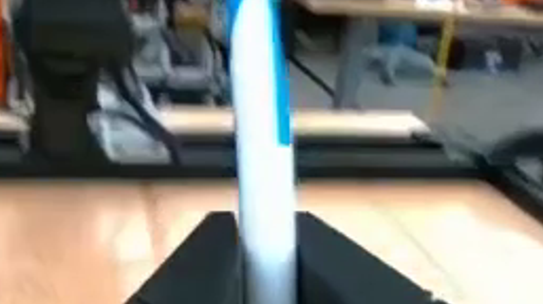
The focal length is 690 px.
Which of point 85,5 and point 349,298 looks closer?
point 349,298

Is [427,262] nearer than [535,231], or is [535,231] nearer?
[427,262]

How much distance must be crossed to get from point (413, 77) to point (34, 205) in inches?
156.91

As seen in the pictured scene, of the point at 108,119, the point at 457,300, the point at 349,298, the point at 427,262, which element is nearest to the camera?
the point at 349,298

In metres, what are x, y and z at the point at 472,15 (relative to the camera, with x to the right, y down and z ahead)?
(0.613, -0.425, 2.174)

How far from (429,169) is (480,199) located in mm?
46

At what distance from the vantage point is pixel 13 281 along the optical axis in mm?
387

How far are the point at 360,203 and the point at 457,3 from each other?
188.0 cm

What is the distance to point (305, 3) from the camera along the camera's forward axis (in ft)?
6.99

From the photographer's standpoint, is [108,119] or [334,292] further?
[108,119]

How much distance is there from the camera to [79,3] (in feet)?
1.50

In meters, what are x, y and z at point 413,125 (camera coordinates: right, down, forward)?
(0.145, -0.028, 0.732)

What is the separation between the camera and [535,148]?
615 millimetres

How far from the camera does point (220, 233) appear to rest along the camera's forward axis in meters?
0.09

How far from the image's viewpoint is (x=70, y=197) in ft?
1.64

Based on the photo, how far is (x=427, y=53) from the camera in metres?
4.26

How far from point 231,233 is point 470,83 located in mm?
4373

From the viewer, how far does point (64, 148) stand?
1.687 ft

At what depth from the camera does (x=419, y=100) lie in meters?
3.83

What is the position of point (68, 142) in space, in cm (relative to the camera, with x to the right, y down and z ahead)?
(-15.8, -0.7, 51.3)

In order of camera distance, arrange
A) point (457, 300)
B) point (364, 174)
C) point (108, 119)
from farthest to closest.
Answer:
1. point (364, 174)
2. point (108, 119)
3. point (457, 300)

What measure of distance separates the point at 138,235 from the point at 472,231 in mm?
249

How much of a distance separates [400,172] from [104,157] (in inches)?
9.75
